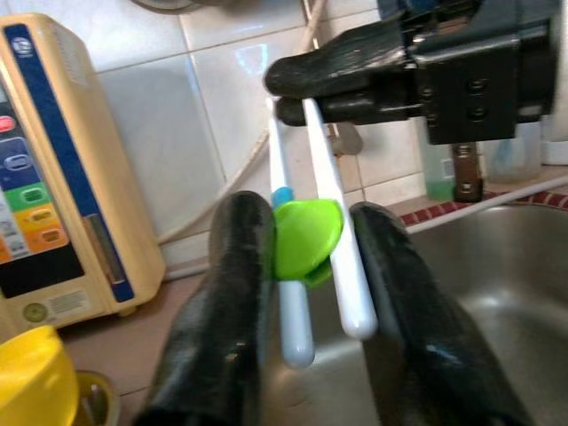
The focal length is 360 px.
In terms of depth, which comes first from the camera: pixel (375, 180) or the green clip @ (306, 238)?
The green clip @ (306, 238) is closest.
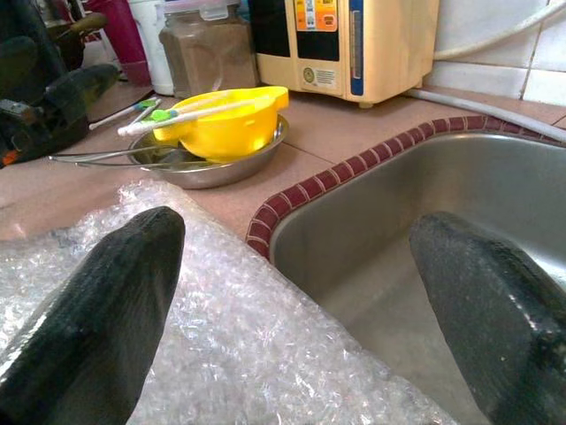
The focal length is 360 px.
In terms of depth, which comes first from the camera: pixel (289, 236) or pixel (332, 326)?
Pixel (332, 326) is closest.
